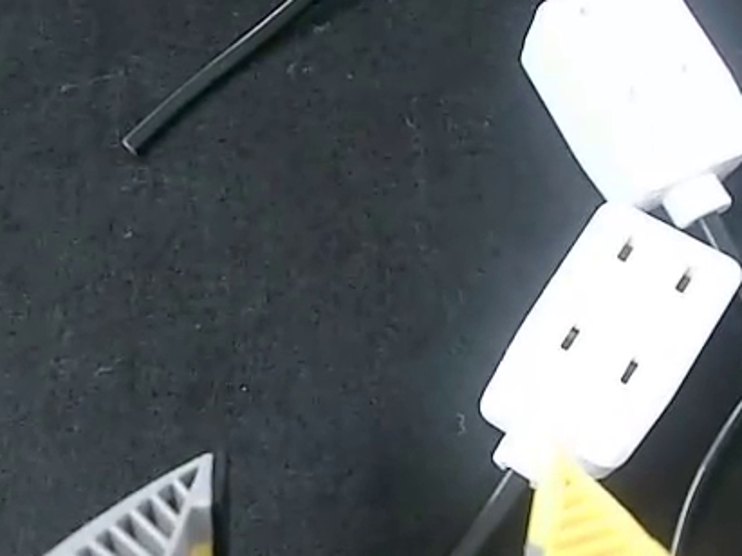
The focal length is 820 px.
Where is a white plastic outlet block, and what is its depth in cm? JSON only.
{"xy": [621, 320], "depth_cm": 15.8}
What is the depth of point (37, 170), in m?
0.21
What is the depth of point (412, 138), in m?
0.20
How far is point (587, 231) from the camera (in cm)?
16.7
